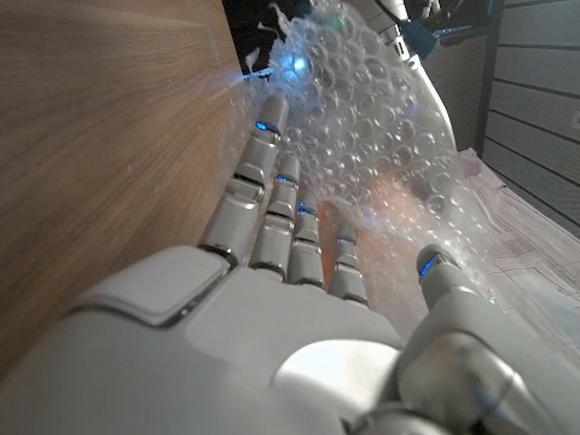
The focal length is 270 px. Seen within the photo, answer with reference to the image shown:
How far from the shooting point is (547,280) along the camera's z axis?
0.575 m

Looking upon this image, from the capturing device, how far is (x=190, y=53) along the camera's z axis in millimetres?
466

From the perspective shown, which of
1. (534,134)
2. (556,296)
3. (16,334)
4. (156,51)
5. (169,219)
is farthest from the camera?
(534,134)

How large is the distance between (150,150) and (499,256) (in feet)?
2.726

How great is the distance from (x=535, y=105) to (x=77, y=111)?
7.113ft

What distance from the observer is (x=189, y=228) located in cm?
34.2

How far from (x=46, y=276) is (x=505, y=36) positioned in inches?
97.84

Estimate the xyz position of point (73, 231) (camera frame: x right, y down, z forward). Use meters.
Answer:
(-0.139, 0.009, 0.195)

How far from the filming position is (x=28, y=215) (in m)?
0.171

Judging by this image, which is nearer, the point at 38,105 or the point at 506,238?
the point at 38,105

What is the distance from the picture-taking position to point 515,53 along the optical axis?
1.609 metres

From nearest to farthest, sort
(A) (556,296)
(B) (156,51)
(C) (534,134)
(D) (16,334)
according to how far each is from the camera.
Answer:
(D) (16,334), (B) (156,51), (A) (556,296), (C) (534,134)

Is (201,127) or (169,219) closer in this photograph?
(169,219)

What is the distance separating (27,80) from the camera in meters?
0.189

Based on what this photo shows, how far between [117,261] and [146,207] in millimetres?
64

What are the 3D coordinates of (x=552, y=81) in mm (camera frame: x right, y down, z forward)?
(1476, -708, 1355)

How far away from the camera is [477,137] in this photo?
2048mm

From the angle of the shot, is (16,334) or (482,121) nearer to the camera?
(16,334)

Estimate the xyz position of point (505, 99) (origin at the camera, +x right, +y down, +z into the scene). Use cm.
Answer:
(152.7, -77.2, 174.6)

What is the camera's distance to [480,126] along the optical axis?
201.2cm

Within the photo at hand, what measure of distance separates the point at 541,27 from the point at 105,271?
2.238 metres

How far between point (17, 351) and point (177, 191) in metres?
0.203

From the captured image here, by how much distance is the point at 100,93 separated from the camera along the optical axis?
24.8 centimetres
